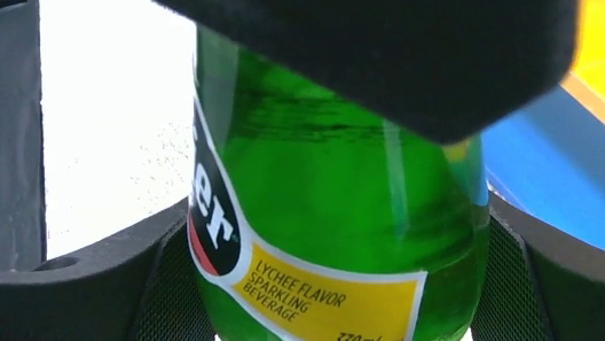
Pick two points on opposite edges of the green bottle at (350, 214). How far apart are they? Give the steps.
True size ≈ 5.6 cm
Edge pixels: (191, 207), (487, 220)
Size in pixels = √((487 - 191)² + (220 - 207)²) = 296 px
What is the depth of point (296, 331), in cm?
7.8
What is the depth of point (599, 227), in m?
0.302
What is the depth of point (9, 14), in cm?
41.3
